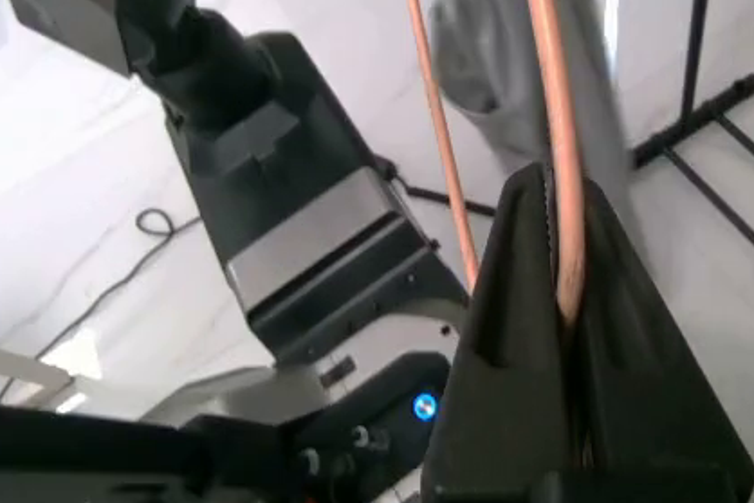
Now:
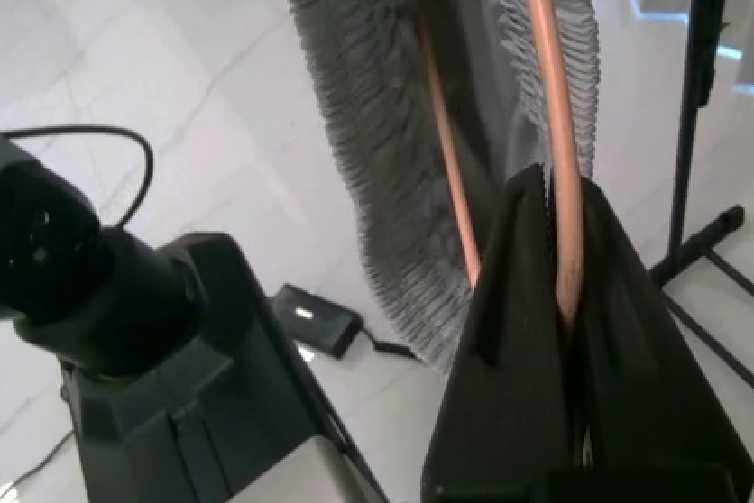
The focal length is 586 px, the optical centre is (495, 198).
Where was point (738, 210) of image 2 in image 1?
[753, 78]
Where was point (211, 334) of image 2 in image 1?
[284, 100]
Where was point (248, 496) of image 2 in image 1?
[317, 205]
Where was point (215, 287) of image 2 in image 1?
[284, 68]
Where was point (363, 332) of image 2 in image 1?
[397, 178]
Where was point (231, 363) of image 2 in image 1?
[299, 122]
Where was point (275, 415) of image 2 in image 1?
[335, 156]
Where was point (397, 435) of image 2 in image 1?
hidden
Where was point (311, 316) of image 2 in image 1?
hidden
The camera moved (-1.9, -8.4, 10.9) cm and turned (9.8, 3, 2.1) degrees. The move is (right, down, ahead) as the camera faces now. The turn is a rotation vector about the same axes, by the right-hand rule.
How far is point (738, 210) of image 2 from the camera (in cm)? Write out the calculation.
In image 1: (753, 78)
Lens distortion: small
Corrected for the turn = (753, 78) rotated by (-9.8, -3, -2.1) degrees = (710, 173)
Parallax in y = 173 - 210 = -37 px
Pixels from centre = 173 - 198 = -25 px
Depth = (focal length × move down - pixels from centre × move ahead) / parallax = (586 × (-8.4) - (-25) × 10.9) / (-37) = (-4922.4 - (-272.5)) / (-37) = -4649.9 / (-37) = 125.7 cm
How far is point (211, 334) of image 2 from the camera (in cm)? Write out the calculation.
In image 1: (284, 100)
Lens distortion: small
Corrected for the turn = (284, 100) rotated by (-9.8, -3, -2.1) degrees = (250, 209)
Parallax in y = 209 - 334 = -125 px
Pixels from centre = 209 - 198 = 11 px
Depth = (focal length × move down - pixels from centre × move ahead) / parallax = (586 × (-8.4) - 11 × 10.9) / (-125) = (-4922.4 - 119.9) / (-125) = -5042.3 / (-125) = 40.3 cm
